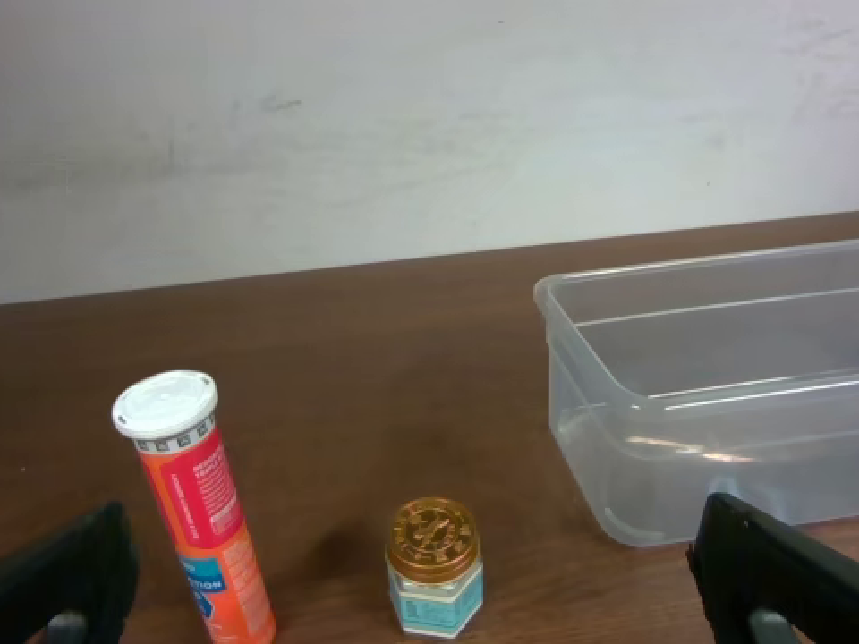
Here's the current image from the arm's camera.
If you pan a magnifier upward starting at the photo's bottom edge, which of the white cap at (165, 403) or the small gold-lidded jar at (432, 539) does it pass over first?
Answer: the small gold-lidded jar
If this photo were turned upside down, would the small gold-lidded jar at (432, 539) show up to the left or right of the white cap at (165, 403)?
Answer: left
To carry something from the white cap at (165, 403) over to the small gold-lidded jar at (432, 539), which direction in the camera image does the arm travel, right or left?
Answer: right
If this photo were printed as a transparency, would the container at (795, 412) appear on the left or right when viewed face-up?
Answer: right
